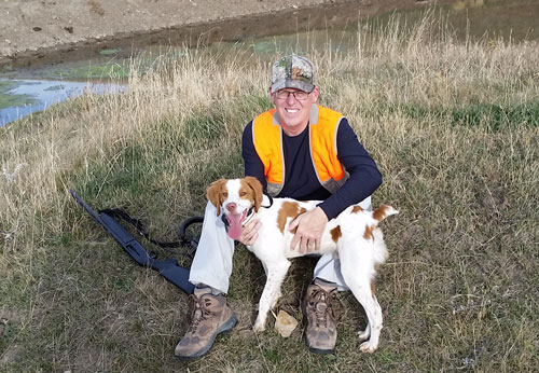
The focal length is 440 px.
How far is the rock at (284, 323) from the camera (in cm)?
291.6
